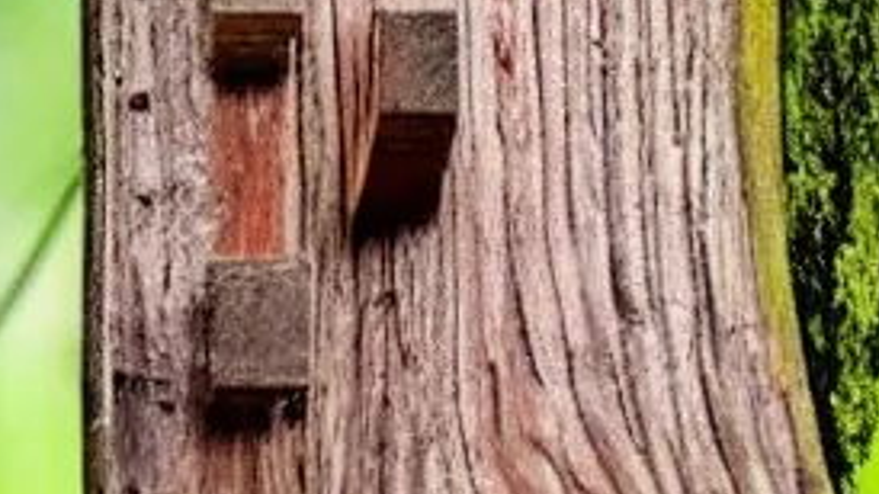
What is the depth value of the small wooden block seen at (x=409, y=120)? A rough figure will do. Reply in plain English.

Depth: 74 centimeters.

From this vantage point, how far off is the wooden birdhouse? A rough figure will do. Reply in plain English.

Depth: 75 centimeters.

